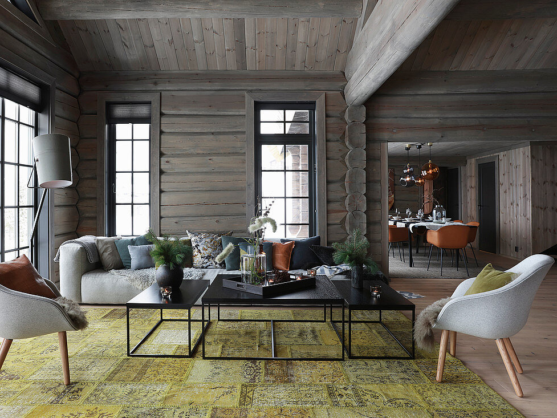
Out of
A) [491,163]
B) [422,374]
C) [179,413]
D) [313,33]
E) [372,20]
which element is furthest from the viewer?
[491,163]

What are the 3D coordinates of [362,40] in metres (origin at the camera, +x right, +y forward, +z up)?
(0.97, 4.36, 1.95)

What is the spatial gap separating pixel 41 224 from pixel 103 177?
103 cm

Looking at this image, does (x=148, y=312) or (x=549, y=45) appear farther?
(x=549, y=45)

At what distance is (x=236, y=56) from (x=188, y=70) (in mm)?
736

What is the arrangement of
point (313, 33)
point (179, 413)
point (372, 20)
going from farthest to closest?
1. point (313, 33)
2. point (372, 20)
3. point (179, 413)

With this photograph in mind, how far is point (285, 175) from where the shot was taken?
5525mm

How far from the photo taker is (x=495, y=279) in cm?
246

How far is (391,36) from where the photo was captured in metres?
3.37

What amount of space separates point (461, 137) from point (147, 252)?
465 centimetres

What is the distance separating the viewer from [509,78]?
5467mm

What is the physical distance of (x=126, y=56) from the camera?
5.12 meters

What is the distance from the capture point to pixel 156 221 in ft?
17.3

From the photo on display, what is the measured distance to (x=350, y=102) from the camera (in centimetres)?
526

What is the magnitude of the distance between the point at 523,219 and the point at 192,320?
7.20 meters

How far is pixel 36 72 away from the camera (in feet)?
13.9

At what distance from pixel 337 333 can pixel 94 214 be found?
3.87 meters

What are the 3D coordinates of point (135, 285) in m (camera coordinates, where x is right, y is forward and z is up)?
(-1.61, 4.16, -0.86)

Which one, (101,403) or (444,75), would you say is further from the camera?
(444,75)

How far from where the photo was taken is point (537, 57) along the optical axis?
5323 millimetres

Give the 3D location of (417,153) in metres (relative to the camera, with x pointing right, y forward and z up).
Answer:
(3.83, 10.46, 1.55)

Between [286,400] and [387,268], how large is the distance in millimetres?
3680

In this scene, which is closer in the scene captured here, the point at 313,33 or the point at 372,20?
the point at 372,20
